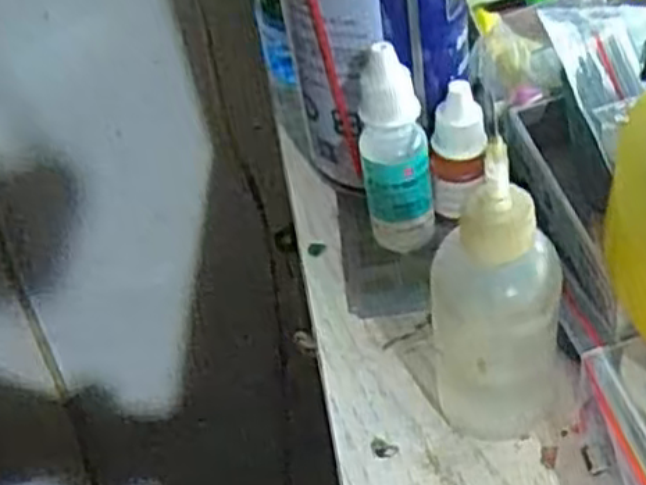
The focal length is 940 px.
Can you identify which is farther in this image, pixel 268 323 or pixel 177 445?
pixel 177 445

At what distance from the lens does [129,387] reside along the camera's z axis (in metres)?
0.799

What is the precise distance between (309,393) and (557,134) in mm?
522

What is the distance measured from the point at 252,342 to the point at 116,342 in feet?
0.328

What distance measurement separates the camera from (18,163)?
0.624 metres

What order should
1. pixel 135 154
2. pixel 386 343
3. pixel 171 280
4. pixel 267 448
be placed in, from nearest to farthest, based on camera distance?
1. pixel 386 343
2. pixel 135 154
3. pixel 171 280
4. pixel 267 448

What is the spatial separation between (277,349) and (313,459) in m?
0.159

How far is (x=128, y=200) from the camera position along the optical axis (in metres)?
0.665

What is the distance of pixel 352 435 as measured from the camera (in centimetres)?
29.1

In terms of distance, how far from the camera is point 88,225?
2.176ft

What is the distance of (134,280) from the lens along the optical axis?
0.698 meters

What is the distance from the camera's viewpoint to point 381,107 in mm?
303

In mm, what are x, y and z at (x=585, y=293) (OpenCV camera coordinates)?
(80, 16, 280)

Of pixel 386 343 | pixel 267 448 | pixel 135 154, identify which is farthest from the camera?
pixel 267 448

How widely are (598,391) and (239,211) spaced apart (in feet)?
1.427

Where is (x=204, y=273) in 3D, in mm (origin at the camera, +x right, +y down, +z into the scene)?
(-83, 23, 710)

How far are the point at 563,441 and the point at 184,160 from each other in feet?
1.377

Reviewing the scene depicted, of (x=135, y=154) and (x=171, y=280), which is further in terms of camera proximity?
(x=171, y=280)

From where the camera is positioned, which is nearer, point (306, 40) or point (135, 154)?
point (306, 40)

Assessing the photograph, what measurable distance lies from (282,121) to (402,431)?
7.10 inches

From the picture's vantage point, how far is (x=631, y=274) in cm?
25.2

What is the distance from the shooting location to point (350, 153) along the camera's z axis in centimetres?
35.7

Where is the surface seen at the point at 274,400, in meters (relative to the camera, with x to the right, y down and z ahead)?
(-0.040, 0.136, 0.822)
